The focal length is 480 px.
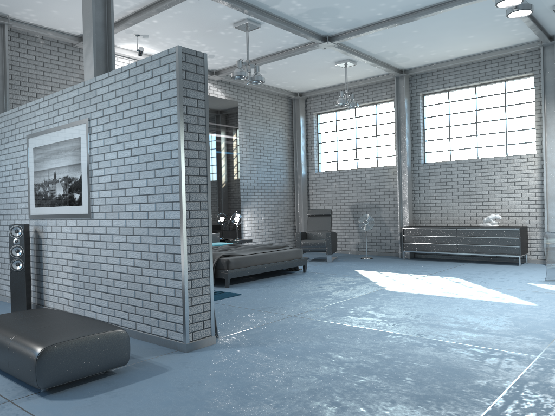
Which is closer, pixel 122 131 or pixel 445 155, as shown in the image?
pixel 122 131

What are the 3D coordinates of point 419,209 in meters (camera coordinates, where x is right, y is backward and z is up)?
(3.04, -10.26, -0.03)

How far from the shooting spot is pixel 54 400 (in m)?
2.99

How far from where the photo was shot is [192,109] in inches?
158

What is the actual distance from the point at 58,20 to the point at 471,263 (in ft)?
26.7

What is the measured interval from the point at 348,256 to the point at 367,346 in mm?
7002

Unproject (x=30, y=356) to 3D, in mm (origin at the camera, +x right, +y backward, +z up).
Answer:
(-1564, -3038, -937)

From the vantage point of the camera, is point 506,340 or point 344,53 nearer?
point 506,340

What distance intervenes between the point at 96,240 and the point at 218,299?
6.18 ft

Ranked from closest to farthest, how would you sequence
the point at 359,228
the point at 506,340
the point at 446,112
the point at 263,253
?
the point at 506,340 → the point at 263,253 → the point at 446,112 → the point at 359,228

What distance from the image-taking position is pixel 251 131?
11063 millimetres

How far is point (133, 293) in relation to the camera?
4403 mm

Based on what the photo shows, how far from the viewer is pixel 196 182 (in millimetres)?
4024

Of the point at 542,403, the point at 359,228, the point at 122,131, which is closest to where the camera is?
the point at 542,403

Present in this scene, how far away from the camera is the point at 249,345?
4.07 metres

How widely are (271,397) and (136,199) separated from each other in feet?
7.32

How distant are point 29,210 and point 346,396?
459 cm

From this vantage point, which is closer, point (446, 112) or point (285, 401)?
point (285, 401)

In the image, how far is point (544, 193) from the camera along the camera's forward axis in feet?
27.7

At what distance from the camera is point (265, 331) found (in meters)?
4.50

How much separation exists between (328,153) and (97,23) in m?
7.72

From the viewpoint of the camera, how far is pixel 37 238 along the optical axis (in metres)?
5.70

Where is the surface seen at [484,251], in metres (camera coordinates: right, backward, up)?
(3.83, -8.91, -0.80)
